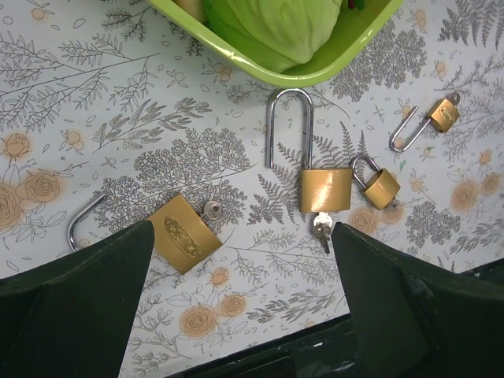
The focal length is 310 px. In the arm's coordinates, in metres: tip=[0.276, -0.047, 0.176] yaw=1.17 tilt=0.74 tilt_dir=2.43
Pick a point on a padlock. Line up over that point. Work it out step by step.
Padlock: pixel (327, 190)
Where the gripper would land: (201, 181)
Error right in the picture ≈ 0.126 m
Error up in the picture ≈ -0.011 m
Picture right, in the arm's axes = (cos(yaw), sin(yaw)) = (cos(1.17), sin(1.17)) = (0.390, 0.921)
Picture up, in the arm's axes = (-sin(yaw), cos(yaw)) = (-0.921, 0.390)
Move = error right · picture right + error up · picture up = 0.126 · (0.390, 0.921) + (-0.011) · (-0.921, 0.390) = (0.059, 0.112) m
Goal = tip + move = (0.276, -0.047) + (0.059, 0.112) = (0.335, 0.065) m
Distance to move = √(0.059² + 0.112²) = 0.127 m
Lined up before the move (within 0.02 m)? 0.127 ≥ 0.02, so no
